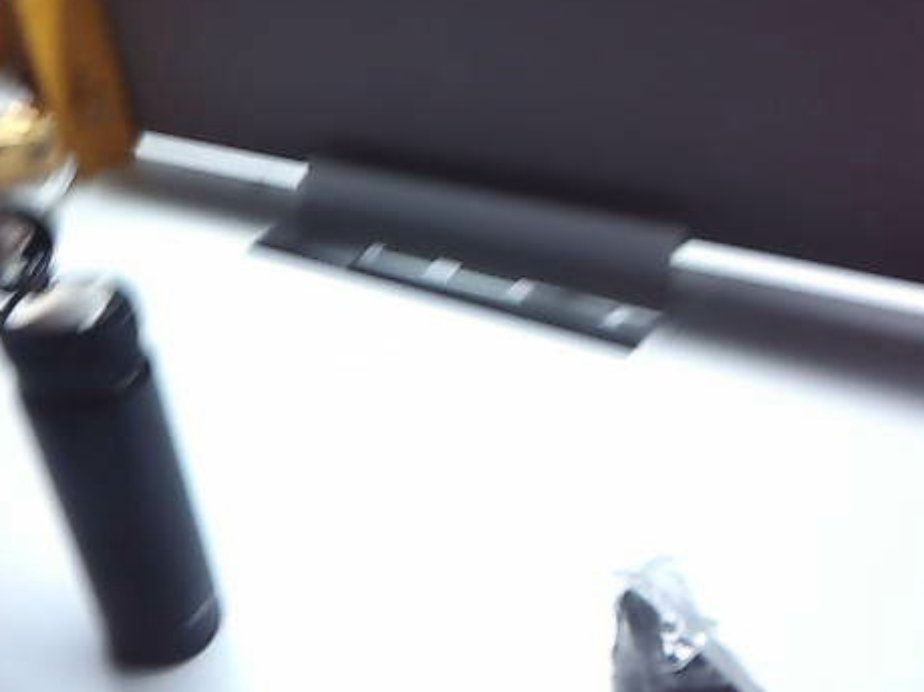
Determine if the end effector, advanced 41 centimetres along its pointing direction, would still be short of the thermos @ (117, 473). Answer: nope
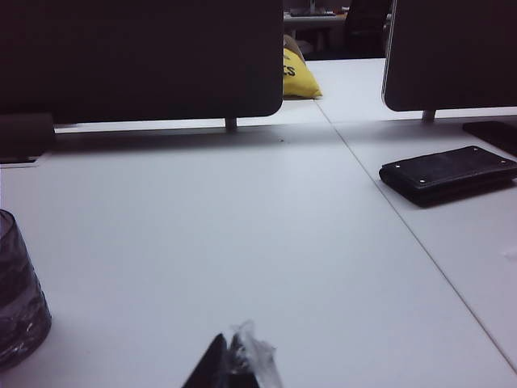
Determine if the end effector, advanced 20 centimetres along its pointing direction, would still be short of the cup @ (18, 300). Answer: nope
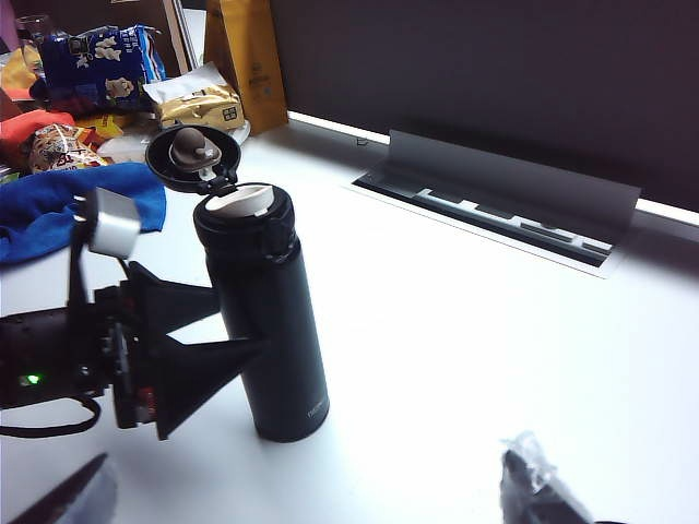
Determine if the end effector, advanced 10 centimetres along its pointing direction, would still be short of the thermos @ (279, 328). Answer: yep
